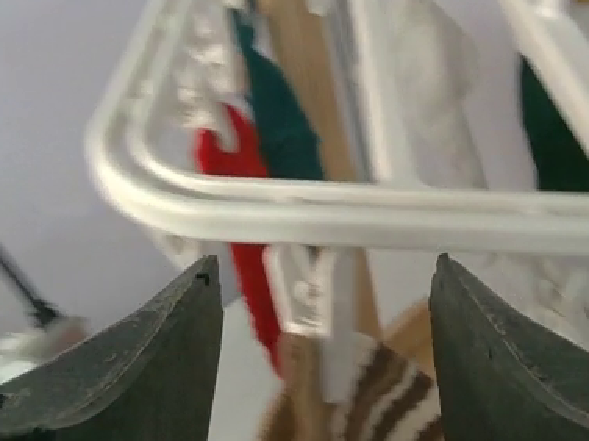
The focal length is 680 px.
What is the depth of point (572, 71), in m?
0.270
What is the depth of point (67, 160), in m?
0.798
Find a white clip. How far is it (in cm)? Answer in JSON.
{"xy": [311, 277], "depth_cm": 21.7}
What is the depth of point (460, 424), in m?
0.115
